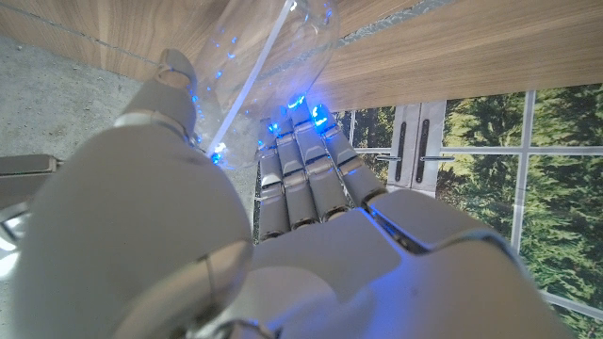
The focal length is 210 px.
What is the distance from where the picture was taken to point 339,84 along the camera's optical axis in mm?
427

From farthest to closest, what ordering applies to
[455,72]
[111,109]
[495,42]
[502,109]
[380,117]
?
[111,109] > [380,117] > [502,109] > [455,72] > [495,42]

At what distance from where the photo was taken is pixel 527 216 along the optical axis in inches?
12.75

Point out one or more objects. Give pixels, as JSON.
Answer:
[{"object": "clear bottle", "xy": [273, 47]}]

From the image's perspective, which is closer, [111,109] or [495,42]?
[495,42]

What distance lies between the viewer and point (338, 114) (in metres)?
0.616

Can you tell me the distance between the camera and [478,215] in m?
0.367

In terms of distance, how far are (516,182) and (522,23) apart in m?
0.229

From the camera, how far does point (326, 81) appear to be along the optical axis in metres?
0.425

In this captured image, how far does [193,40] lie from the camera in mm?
357

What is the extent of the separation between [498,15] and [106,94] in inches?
33.28

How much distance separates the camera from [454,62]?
0.972ft

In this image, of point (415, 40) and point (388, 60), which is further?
point (388, 60)

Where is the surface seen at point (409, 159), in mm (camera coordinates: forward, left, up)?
(457, -244, 30)

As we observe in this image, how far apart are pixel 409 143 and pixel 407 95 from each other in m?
0.094

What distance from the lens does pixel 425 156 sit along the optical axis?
43.4 centimetres

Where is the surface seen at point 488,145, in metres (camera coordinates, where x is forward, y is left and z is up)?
(0.365, -0.331, 0.046)

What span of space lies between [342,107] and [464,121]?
26.6 cm
